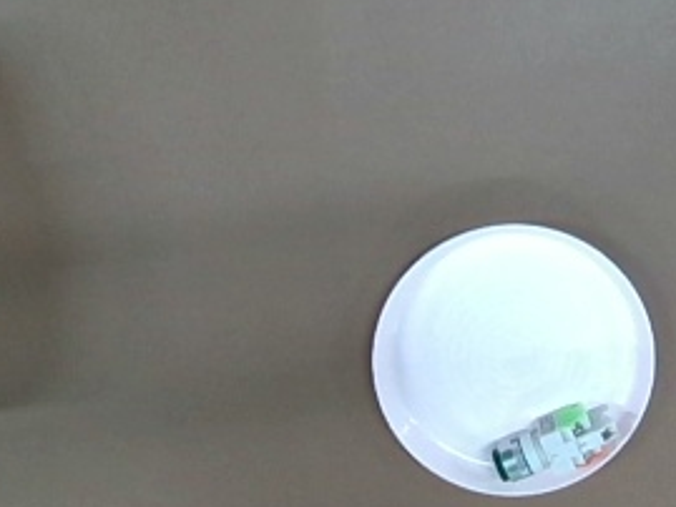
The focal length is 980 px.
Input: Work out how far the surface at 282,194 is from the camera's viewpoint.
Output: The camera depth at the surface at 282,194 is 25.5 inches.
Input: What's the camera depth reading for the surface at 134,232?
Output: The surface at 134,232 appears at a camera distance of 26.3 inches.
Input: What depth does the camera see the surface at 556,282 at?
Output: In this image, the depth of the surface at 556,282 is roughly 24.5 inches.
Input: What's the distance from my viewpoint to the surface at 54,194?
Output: The estimated depth of the surface at 54,194 from the camera is 26.4 inches.
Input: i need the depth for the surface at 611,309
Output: The surface at 611,309 appears at a camera distance of 24.4 inches.
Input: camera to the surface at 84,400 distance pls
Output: Measured from the camera, the surface at 84,400 is 27.3 inches away.
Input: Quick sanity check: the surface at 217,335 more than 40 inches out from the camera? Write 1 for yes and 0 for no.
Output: 0
